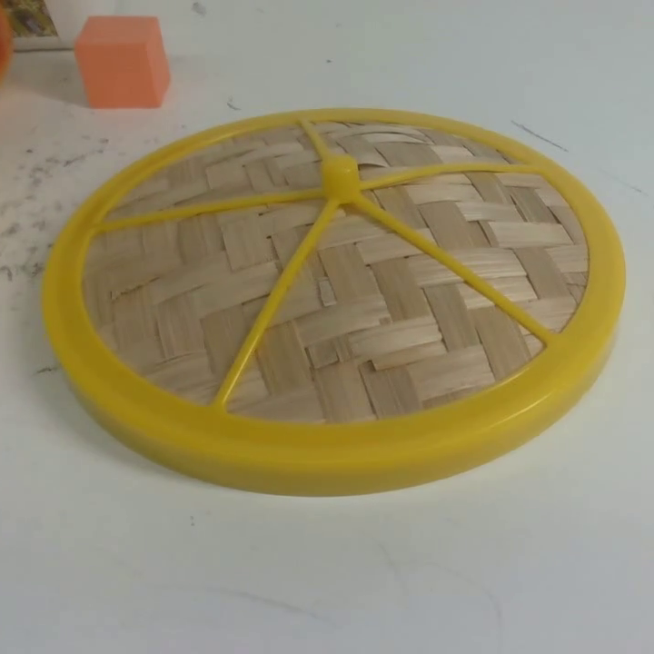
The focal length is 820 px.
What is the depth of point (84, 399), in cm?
27.0
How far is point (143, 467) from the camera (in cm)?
26.7
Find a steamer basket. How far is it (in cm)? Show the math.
Pixel: (334, 289)
Opposite edges: (43, 311), (622, 293)
Size in the image = sqrt((622 - 43)^2 + (311 - 293)^2) = 579 px
Real size ≈ 20.9 cm
Distance = focal length * real size / size in the image = 820 * 20.9 / 579 = 29.6 cm
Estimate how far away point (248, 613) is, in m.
0.230
